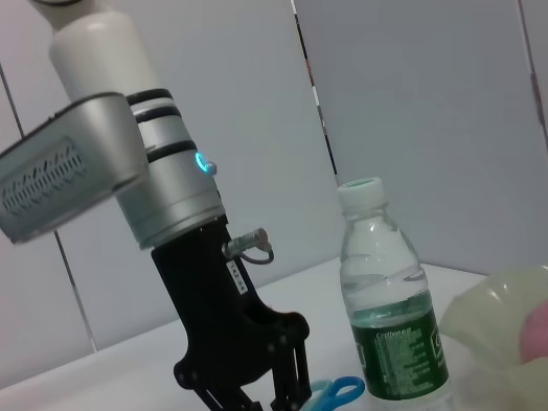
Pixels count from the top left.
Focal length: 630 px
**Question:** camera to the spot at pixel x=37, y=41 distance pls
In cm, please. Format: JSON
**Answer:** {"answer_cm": 78.7}

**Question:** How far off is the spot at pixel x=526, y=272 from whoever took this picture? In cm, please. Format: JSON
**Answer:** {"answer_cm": 53.9}

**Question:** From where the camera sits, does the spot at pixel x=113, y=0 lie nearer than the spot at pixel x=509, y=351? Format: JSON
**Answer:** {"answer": false}

